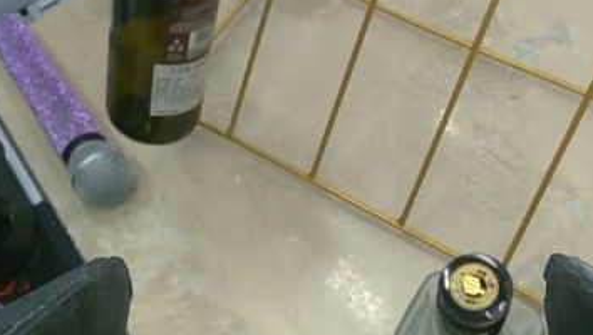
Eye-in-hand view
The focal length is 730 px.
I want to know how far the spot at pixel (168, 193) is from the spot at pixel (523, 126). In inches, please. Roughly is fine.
12
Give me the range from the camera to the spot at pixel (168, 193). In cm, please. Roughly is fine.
64
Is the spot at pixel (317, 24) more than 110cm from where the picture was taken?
no
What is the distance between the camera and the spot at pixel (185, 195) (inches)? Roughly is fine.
25
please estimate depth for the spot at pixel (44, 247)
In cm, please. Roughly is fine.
62
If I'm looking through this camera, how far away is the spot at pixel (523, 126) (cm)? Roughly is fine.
61
